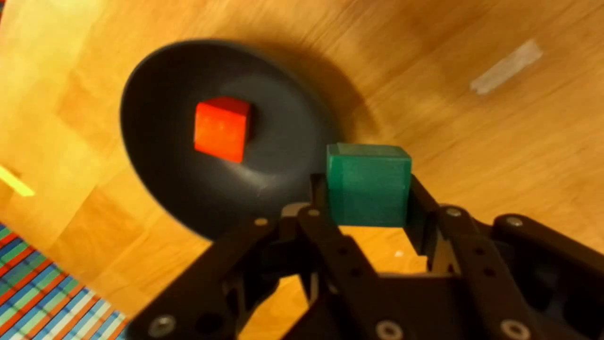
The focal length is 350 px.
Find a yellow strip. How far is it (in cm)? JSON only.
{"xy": [16, 182], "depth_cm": 46.8}
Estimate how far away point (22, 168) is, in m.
0.448
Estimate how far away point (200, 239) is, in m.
0.418
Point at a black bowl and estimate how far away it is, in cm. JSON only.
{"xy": [276, 135], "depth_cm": 30.6}
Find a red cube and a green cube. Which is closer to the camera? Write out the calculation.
Red cube: pixel (220, 132), depth ≈ 29.0 cm
Green cube: pixel (369, 179), depth ≈ 15.1 cm
Depths: 15.1 < 29.0
Closer to the camera: green cube
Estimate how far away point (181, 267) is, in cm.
46.2
